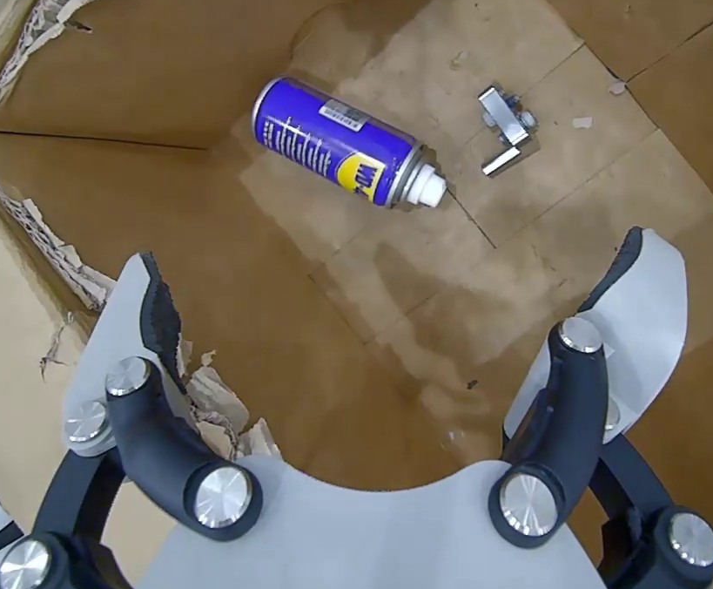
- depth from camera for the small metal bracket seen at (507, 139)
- 21.8 centimetres
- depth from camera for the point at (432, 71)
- 23.4 centimetres
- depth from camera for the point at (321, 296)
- 28.8 centimetres
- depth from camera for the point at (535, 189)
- 23.2 centimetres
